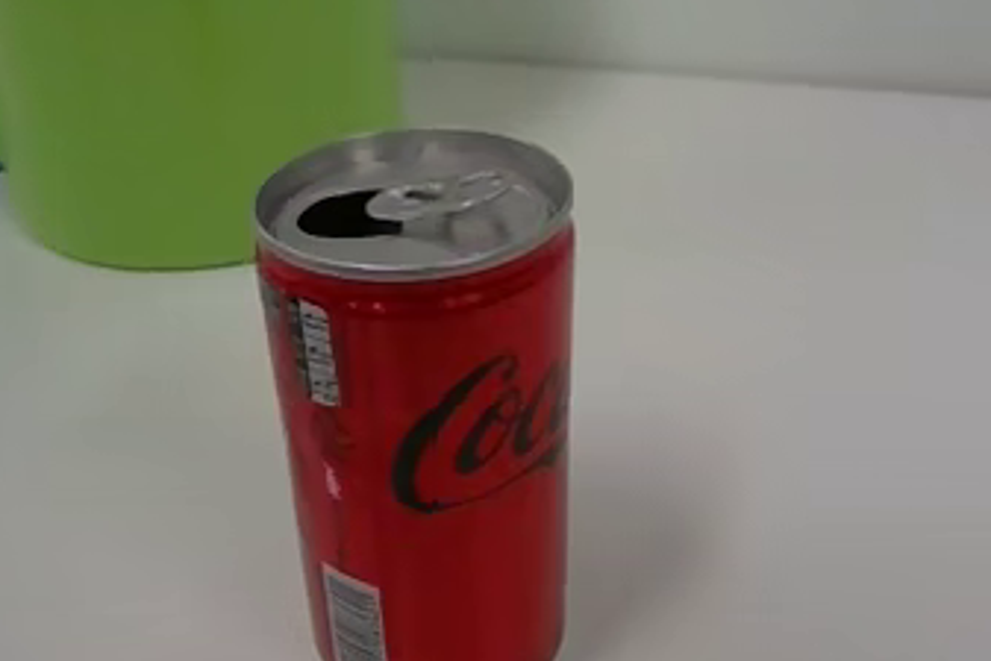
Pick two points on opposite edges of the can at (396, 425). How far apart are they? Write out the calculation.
Physical span ≈ 4.9 cm
Opposite edges: (283, 425), (569, 425)
Span in pixels = 569 - 283 = 286 px
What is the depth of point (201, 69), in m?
0.35
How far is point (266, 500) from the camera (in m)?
0.29
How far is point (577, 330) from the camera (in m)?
0.34
